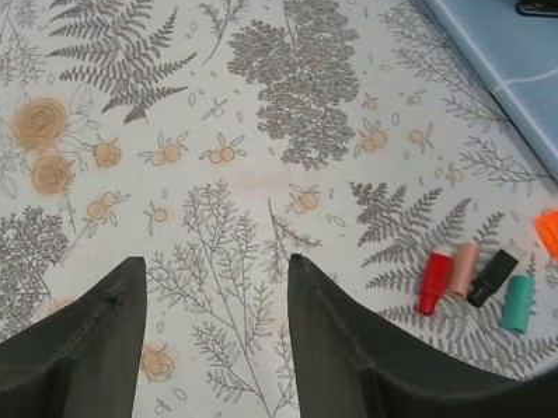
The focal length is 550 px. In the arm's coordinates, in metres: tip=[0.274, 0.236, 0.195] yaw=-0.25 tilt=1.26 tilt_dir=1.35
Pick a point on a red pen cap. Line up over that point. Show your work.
Red pen cap: at (438, 274)
Spot straight below the gripper: (252, 350)
Offset right in the image ≈ 0.104 m
Offset up in the image ≈ 0.038 m
Image right, in the arm's axes = (cos(yaw), sin(yaw)) = (cos(-0.25), sin(-0.25)) = (0.969, -0.247)
Image up, in the arm's axes = (-sin(yaw), cos(yaw)) = (0.247, 0.969)
Move = offset right × image right + offset up × image up = 0.104 × (0.969, -0.247) + 0.038 × (0.247, 0.969) = (0.110, 0.011) m
New position = tip + move = (0.274, 0.236) + (0.110, 0.011) = (0.384, 0.247) m
Distance to move = √(0.110² + 0.011²) = 0.111 m
Lined up to begin with (within 0.02 m)? 0.111 ≥ 0.02, so no
